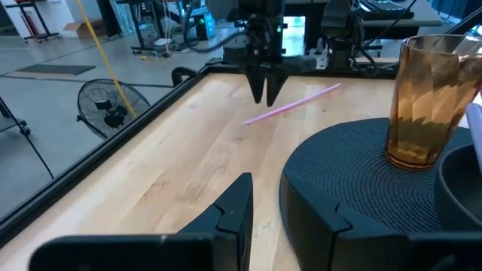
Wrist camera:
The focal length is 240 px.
I'm trying to aim at the amber cup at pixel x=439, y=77 — tell me the sideways and up/down shift. Answer in millimetres. Use signs: + is right and down.
(202, -27)
For the black bowl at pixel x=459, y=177, what's the left/right correction for the gripper, in millimetres? Use signs: + is right.
214
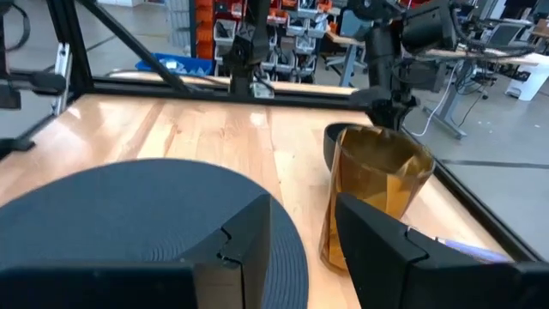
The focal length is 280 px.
For the cup, what's the left/right correction for the gripper, in millimetres? Use signs: + is right.
103
